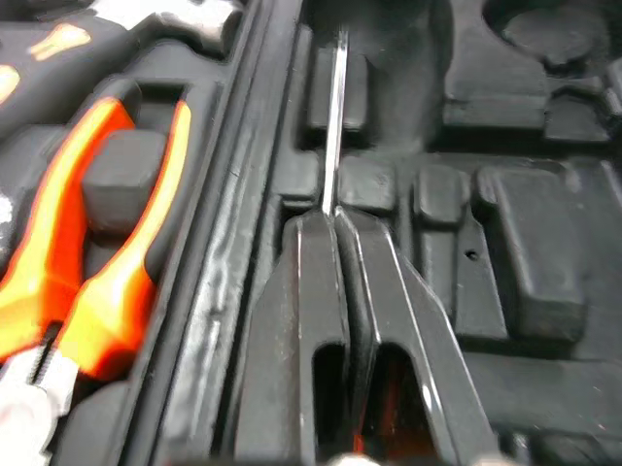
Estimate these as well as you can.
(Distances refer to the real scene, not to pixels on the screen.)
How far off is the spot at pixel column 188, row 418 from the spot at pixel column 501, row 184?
4 inches
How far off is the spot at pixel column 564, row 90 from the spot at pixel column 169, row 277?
5 inches
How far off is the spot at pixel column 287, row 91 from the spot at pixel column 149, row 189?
2 inches
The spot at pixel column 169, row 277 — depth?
3 inches
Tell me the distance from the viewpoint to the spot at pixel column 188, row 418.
3 inches
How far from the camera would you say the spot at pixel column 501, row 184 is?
4 inches
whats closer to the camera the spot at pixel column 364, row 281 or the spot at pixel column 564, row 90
The spot at pixel column 364, row 281
